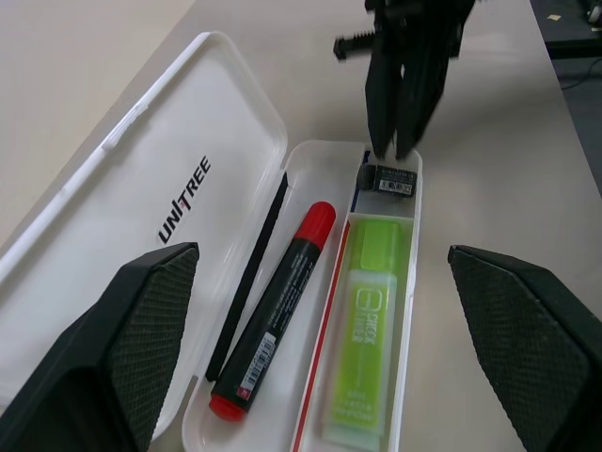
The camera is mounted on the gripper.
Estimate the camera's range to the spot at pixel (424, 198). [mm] Estimated at 244 millimetres.
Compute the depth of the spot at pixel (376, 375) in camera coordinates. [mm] Somewhere near 184 millimetres.
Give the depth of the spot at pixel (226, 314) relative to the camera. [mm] Close to 230 millimetres.
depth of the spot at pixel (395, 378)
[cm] Looks like 18.4 centimetres.
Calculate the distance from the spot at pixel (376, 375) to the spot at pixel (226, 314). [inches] Best guess: 3.9 inches.
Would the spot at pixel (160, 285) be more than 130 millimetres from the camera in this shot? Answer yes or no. no
